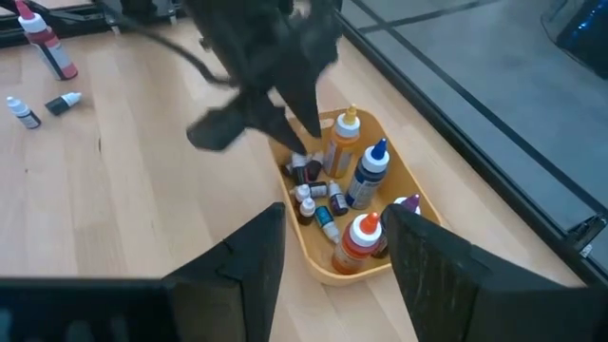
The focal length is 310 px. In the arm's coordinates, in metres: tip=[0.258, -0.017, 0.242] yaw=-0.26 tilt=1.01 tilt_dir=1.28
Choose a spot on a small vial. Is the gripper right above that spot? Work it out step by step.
Small vial: at (338, 204)
Spot straight below the gripper: (299, 340)
Error right in the picture ≈ 0.046 m
Error up in the picture ≈ 0.149 m
Picture right, in the arm's axes = (cos(yaw), sin(yaw)) = (cos(-0.26), sin(-0.26)) = (0.966, -0.257)
Picture up, in the arm's axes = (-sin(yaw), cos(yaw)) = (0.257, 0.966)
Move = error right × picture right + error up × picture up = 0.046 × (0.966, -0.257) + 0.149 × (0.257, 0.966) = (0.083, 0.132) m
Goal = tip + move = (0.258, -0.017) + (0.083, 0.132) = (0.341, 0.115) m
Length of the move = √(0.083² + 0.132²) = 0.156 m
Lined up (within 0.02 m)? 0.156 ≥ 0.02, so no
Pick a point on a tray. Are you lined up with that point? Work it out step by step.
Tray: at (400, 184)
Spot straight below the gripper: (299, 340)
Error right in the picture ≈ 0.116 m
Error up in the picture ≈ 0.158 m
Picture right, in the arm's axes = (cos(yaw), sin(yaw)) = (cos(-0.26), sin(-0.26)) = (0.966, -0.257)
Picture up, in the arm's axes = (-sin(yaw), cos(yaw)) = (0.257, 0.966)
Move = error right × picture right + error up × picture up = 0.116 × (0.966, -0.257) + 0.158 × (0.257, 0.966) = (0.153, 0.123) m
Goal = tip + move = (0.258, -0.017) + (0.153, 0.123) = (0.411, 0.106) m
Length of the move = √(0.153² + 0.123²) = 0.196 m
Lined up (within 0.02 m)? 0.196 ≥ 0.02, so no
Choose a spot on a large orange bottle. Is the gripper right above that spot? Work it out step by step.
Large orange bottle: at (345, 129)
Spot straight below the gripper: (299, 340)
Error right in the picture ≈ 0.047 m
Error up in the picture ≈ 0.205 m
Picture right, in the arm's axes = (cos(yaw), sin(yaw)) = (cos(-0.26), sin(-0.26)) = (0.966, -0.257)
Picture up, in the arm's axes = (-sin(yaw), cos(yaw)) = (0.257, 0.966)
Move = error right × picture right + error up × picture up = 0.047 × (0.966, -0.257) + 0.205 × (0.257, 0.966) = (0.098, 0.186) m
Goal = tip + move = (0.258, -0.017) + (0.098, 0.186) = (0.356, 0.169) m
Length of the move = √(0.098² + 0.186²) = 0.210 m
Lined up (within 0.02 m)? 0.210 ≥ 0.02, so no
